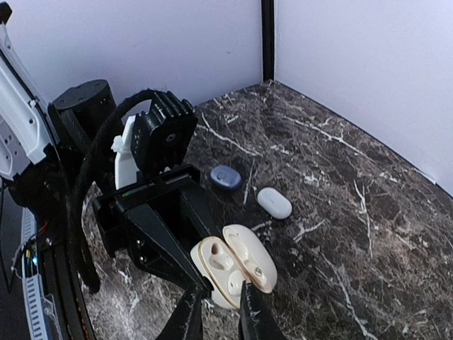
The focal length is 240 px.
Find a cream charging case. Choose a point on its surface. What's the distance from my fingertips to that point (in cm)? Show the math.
Where the fingertips would meet: pixel (220, 293), depth ≈ 9.4 cm
Cream charging case: pixel (238, 258), depth ≈ 14.6 cm
Ahead = object depth - fingertip depth = 14.6 - 9.4 = 5.2 cm
Right of the fingertips ≈ 1.1 cm
Down from the fingertips ≈ 0.4 cm
Distance = sqrt(ahead^2 + right^2 + down^2) = sqrt(5.2^2 + 1.1^2 + 0.4^2) = 5.3 cm
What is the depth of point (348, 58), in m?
0.520
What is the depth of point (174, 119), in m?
0.137
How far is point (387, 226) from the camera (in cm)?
35.4
